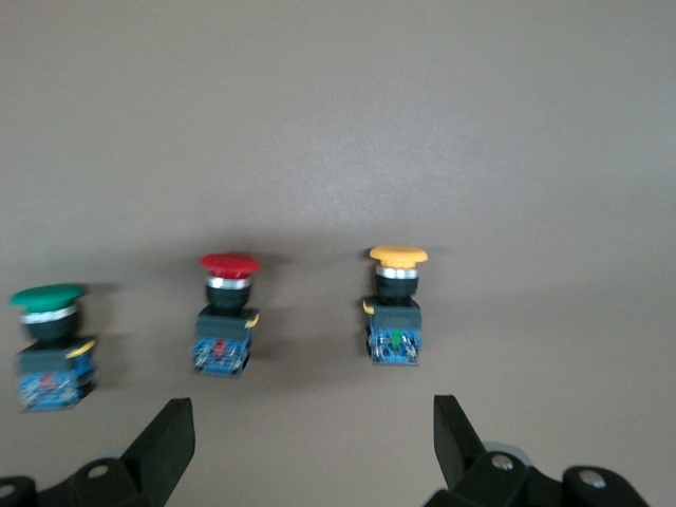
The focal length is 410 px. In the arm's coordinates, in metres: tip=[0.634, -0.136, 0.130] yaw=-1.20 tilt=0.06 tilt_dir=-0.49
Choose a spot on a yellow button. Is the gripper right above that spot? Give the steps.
Yellow button: pixel (394, 313)
Where the gripper would land: (315, 321)
Gap right in the image ≈ 0.055 m
Gap up in the image ≈ 0.011 m
Image right, in the arm's axes = (cos(yaw), sin(yaw)) = (cos(-1.20), sin(-1.20)) = (0.362, -0.932)
Image up, in the arm's axes = (-sin(yaw), cos(yaw)) = (0.932, 0.362)
Move = gap right × image right + gap up × image up = 0.055 × (0.362, -0.932) + 0.011 × (0.932, 0.362) = (0.030, -0.047) m
Goal = tip + move = (0.634, -0.136) + (0.030, -0.047) = (0.664, -0.183) m
Distance to move = √(0.030² + (-0.047)²) = 0.056 m
Lined up (within 0.02 m)? 0.056 ≥ 0.02, so no
